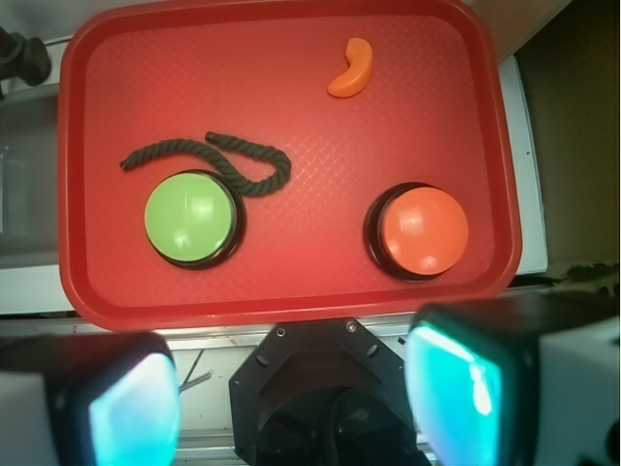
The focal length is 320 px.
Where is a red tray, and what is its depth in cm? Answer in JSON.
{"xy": [291, 281], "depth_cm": 28.5}
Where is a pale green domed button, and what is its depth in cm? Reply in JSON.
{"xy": [191, 218], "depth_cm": 24.9}
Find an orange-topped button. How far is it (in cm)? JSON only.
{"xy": [421, 231], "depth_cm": 25.4}
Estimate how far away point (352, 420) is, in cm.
18.7
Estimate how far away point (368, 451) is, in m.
0.180
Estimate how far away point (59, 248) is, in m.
0.268
